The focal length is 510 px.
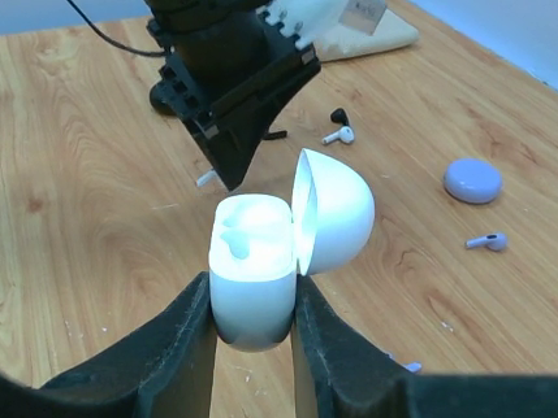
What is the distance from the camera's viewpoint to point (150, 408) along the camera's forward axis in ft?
0.211

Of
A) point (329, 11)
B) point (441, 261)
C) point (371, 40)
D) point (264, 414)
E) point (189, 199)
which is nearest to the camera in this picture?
point (264, 414)

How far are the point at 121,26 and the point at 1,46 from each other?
14.8cm

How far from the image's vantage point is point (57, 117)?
0.507 metres

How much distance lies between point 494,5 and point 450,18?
0.085 m

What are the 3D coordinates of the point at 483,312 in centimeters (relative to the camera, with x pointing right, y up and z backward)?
(14.6, -7.4, -35.9)

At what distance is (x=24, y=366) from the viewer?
0.305 meters

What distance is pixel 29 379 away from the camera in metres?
0.299

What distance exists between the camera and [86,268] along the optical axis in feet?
1.201

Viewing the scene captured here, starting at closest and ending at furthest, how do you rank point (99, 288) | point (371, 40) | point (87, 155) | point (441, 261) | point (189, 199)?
point (99, 288), point (441, 261), point (189, 199), point (87, 155), point (371, 40)

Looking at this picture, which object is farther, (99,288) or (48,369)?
(99,288)

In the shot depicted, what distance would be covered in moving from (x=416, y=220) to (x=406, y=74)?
0.265 metres

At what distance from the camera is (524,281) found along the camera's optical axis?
38.4 cm

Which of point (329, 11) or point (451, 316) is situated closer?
point (329, 11)

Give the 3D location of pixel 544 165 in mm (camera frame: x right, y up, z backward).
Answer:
(262, 43, -499)

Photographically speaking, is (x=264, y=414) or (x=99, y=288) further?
(x=99, y=288)

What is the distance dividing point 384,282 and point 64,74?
42.8 cm

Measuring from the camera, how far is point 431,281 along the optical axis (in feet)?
1.238

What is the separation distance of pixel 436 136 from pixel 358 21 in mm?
215

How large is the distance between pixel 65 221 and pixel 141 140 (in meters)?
0.120

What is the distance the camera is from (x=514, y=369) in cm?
32.6

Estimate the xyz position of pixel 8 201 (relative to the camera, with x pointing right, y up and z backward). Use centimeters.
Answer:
(-22.2, 0.6, -41.2)

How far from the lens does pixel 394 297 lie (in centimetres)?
36.4
